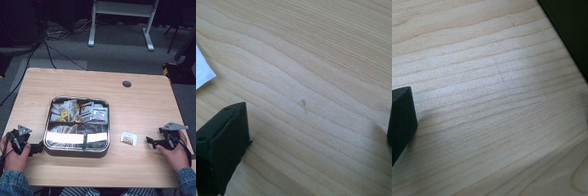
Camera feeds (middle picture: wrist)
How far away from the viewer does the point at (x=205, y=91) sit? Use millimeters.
120 mm.
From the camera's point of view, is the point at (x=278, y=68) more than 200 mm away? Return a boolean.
False
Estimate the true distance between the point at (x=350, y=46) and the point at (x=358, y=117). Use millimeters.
58 mm.
